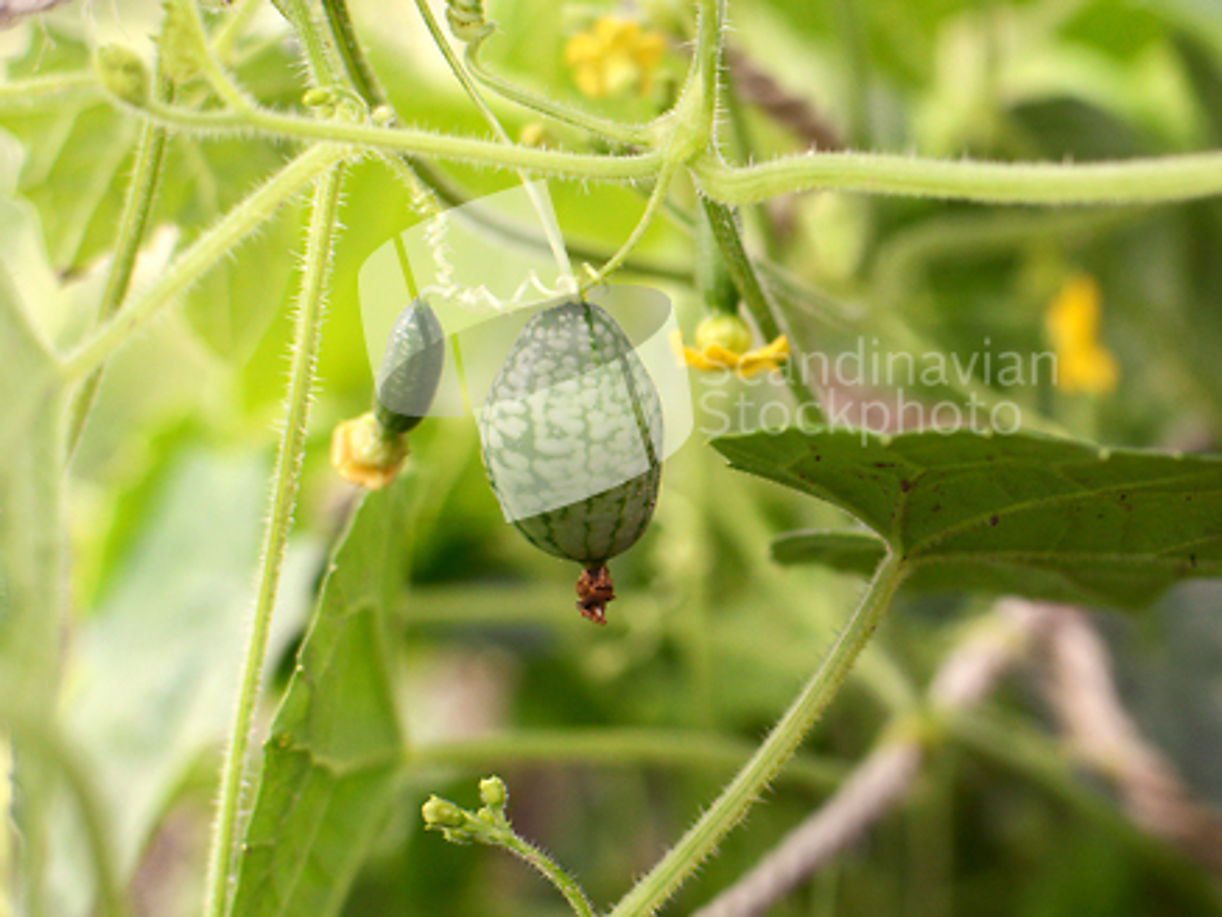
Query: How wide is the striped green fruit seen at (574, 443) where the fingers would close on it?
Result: About 0.6 inches.
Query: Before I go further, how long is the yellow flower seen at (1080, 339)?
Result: Looks like 0.6 inches.
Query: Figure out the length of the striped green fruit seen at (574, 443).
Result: It comes to about 1.0 inches.
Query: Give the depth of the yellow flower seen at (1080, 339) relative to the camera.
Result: 9.9 inches, roughly.
